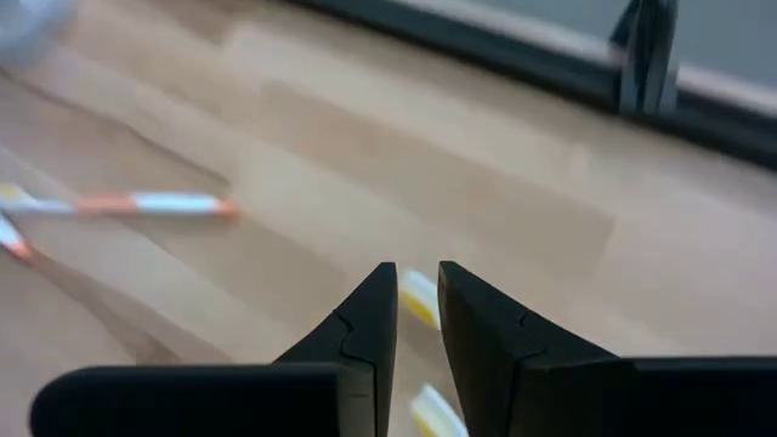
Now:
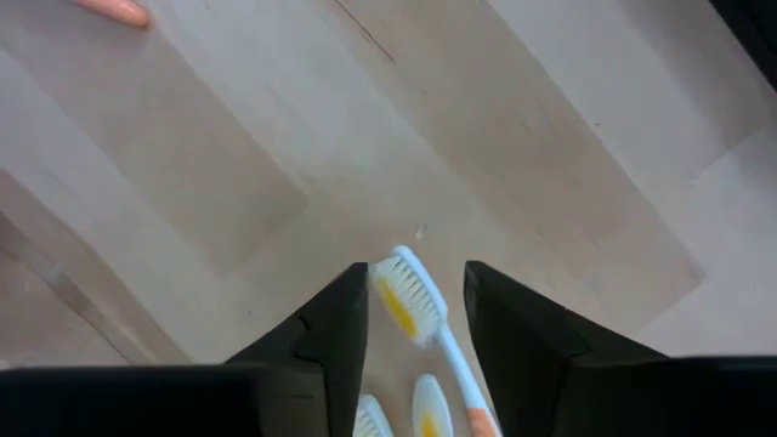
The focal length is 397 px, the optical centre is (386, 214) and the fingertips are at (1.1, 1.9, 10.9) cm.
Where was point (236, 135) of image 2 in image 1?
[299, 252]
